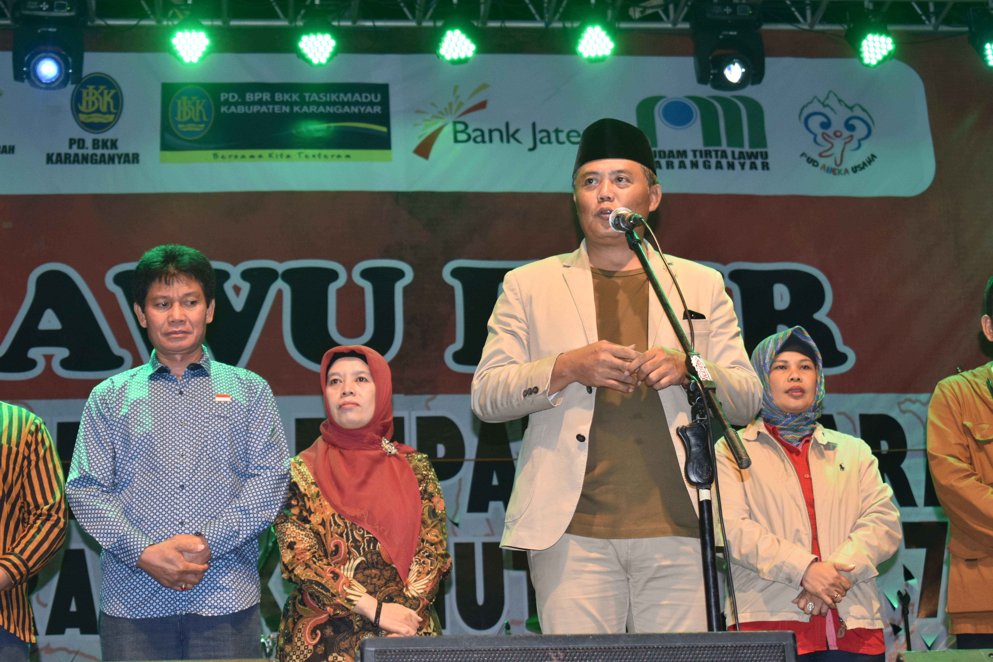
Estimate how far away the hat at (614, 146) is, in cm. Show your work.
Opposite edges: (573, 167), (656, 167)
Actual span ≈ 17.2 cm
Span in pixels = 656 − 573 = 83 px
Focal length ≈ 2260 px
Depth = focal length × actual span / span in pixels = 2260 × 17.2 / 83 = 468.3 cm
